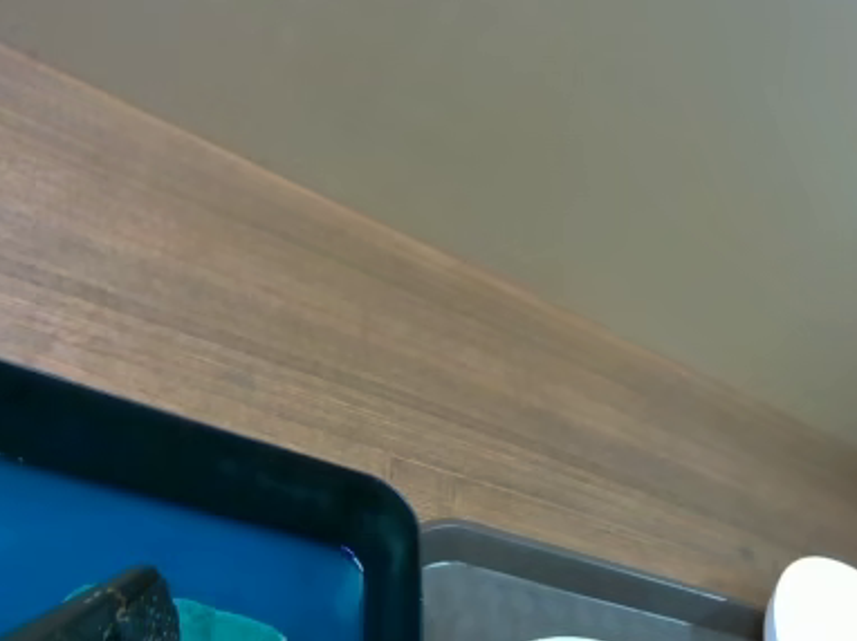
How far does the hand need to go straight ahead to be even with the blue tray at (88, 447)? 151 millimetres forward.
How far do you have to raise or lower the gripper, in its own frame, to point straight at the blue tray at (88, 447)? Move 77 millimetres down.
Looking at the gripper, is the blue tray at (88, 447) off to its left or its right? Left, judging by the image.
